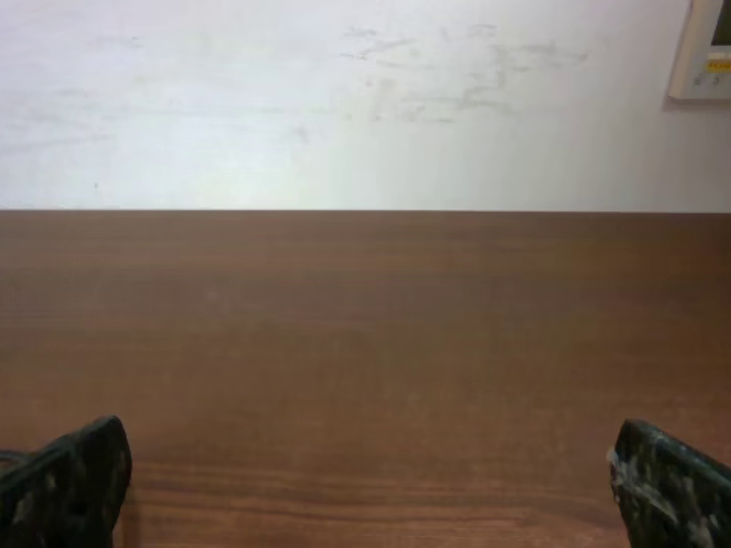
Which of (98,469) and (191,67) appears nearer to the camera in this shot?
(98,469)

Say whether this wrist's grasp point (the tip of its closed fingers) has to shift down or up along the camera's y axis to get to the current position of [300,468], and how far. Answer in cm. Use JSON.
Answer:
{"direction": "down", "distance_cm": 8.1}

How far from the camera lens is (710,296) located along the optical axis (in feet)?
1.468

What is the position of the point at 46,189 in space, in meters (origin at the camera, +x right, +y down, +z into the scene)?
(-0.399, -0.106, 0.620)

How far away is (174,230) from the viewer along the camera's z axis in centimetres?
58.1

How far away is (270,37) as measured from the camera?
52.7 cm

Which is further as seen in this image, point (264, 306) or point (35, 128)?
point (35, 128)

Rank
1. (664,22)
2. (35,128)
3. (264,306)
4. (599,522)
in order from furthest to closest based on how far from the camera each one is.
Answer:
1. (35,128)
2. (664,22)
3. (264,306)
4. (599,522)

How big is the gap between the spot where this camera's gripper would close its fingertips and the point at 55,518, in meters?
0.052

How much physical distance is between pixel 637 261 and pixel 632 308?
97mm

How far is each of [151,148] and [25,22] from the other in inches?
6.81

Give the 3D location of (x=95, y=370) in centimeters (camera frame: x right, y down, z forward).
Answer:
(-20.2, 7.2, 37.1)

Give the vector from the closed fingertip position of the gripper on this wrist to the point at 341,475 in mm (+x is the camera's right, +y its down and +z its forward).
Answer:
(-15, 83, 194)

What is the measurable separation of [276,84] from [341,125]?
0.085 m

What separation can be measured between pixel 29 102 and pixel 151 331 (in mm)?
356

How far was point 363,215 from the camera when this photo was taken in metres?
0.610

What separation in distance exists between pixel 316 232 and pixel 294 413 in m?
0.279

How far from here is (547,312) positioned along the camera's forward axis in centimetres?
42.7

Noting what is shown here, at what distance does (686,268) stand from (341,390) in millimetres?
377

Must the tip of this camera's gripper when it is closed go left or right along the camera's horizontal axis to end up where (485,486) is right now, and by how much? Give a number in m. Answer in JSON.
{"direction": "right", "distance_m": 0.067}

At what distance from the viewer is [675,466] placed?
7.6cm

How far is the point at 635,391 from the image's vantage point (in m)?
0.343

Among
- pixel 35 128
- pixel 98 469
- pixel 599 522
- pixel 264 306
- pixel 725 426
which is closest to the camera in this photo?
pixel 98 469

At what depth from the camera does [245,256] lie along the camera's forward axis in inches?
20.59

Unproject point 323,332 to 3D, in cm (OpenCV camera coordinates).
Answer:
(-3.4, 4.8, 40.8)

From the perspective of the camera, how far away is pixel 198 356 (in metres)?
0.383
